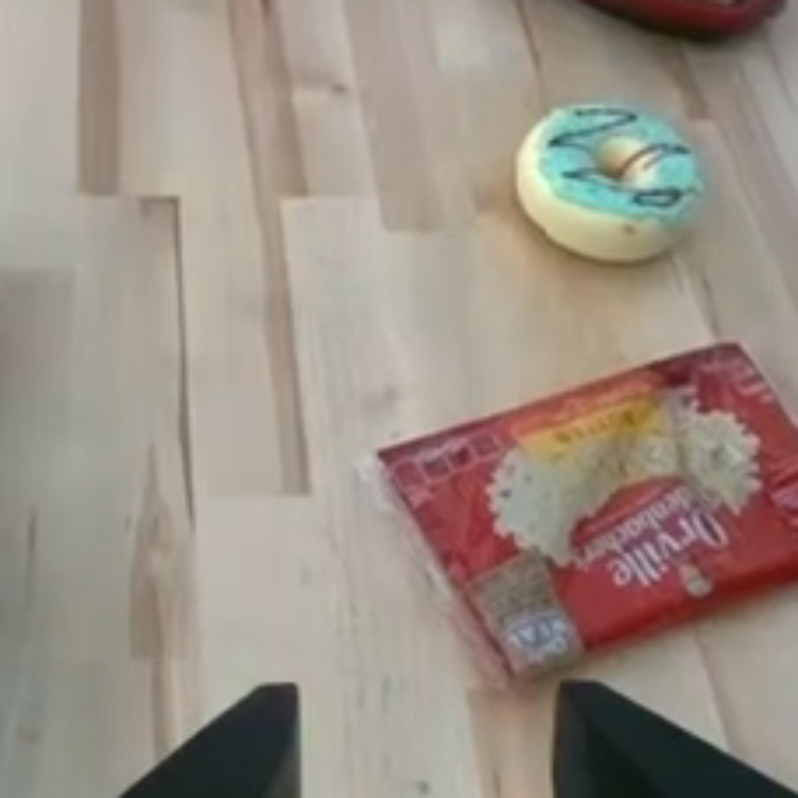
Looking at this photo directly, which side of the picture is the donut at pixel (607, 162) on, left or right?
Right

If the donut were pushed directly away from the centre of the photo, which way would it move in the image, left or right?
Right

